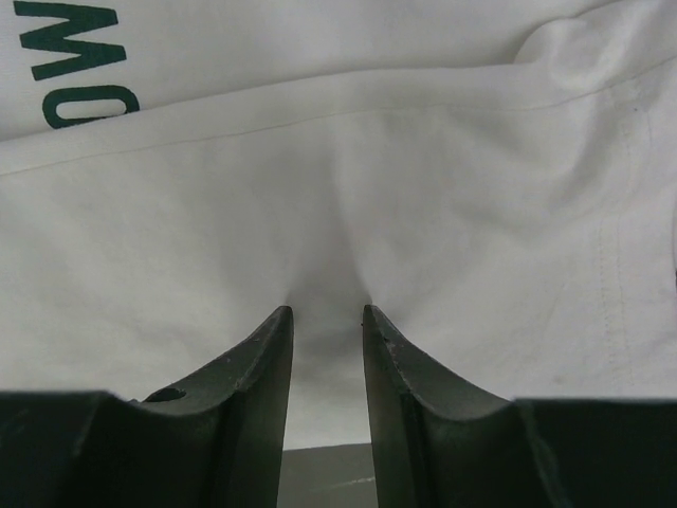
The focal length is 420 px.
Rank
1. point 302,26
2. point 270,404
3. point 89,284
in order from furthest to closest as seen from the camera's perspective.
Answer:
1. point 89,284
2. point 302,26
3. point 270,404

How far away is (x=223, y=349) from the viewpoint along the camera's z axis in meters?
0.156

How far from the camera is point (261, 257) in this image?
0.473ft

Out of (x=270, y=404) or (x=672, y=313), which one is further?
(x=672, y=313)

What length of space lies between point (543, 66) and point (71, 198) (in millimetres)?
157

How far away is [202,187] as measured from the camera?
5.34 inches

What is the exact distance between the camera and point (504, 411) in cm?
3.7

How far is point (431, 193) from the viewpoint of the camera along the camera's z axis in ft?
0.453

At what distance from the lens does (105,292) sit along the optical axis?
0.148 m

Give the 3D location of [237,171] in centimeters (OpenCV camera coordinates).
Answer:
(-3.3, -2.8, 13.4)

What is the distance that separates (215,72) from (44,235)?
81 mm

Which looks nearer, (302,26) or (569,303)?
(302,26)

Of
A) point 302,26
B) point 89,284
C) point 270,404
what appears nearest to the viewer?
point 270,404

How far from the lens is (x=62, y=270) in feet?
0.474

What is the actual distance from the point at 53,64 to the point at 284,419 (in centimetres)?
12.6

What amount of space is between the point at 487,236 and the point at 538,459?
0.119m

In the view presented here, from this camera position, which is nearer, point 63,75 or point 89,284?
point 63,75

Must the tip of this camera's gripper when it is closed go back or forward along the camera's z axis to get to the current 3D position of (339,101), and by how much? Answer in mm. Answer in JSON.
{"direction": "back", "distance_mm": 21}

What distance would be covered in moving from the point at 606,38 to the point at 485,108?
0.133 ft

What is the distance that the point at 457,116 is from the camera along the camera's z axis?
13.1 cm

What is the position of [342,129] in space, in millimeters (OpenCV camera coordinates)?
(1, -40, 131)

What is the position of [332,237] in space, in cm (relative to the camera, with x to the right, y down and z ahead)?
(-0.2, -0.7, 14.2)

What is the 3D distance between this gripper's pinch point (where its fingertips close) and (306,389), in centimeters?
3.5

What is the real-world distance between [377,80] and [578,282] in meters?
0.100

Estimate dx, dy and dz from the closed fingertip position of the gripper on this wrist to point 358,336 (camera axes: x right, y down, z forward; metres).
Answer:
(0.011, 0.009, 0.005)

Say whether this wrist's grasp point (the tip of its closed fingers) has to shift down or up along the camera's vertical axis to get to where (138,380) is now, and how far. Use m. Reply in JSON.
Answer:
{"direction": "down", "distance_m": 0.028}

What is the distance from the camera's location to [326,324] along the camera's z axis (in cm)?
15.3
